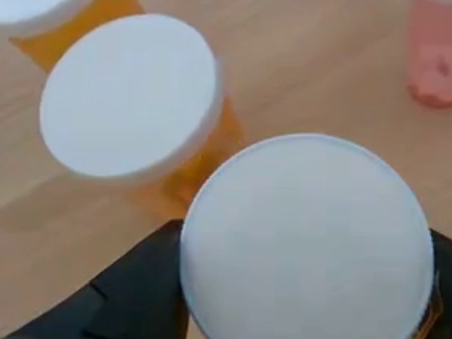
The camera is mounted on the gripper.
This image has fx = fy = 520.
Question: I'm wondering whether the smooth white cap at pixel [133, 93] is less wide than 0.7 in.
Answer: no

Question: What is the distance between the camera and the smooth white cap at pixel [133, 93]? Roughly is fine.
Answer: That's 5 in.

